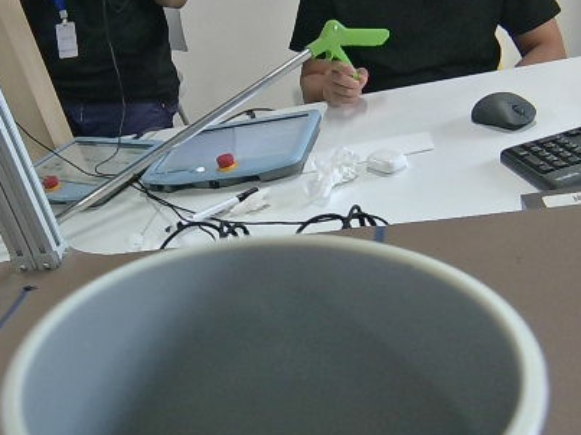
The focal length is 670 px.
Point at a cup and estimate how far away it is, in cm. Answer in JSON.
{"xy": [312, 385], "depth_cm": 15.6}
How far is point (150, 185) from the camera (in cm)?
117.2
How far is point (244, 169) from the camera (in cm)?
109.7
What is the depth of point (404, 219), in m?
0.88
